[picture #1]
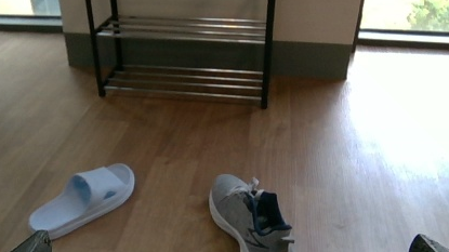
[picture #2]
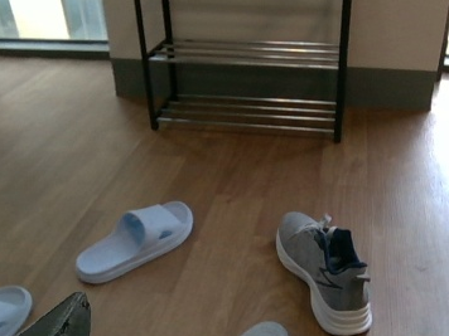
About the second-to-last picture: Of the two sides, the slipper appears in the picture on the left.
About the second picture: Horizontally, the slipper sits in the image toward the left.
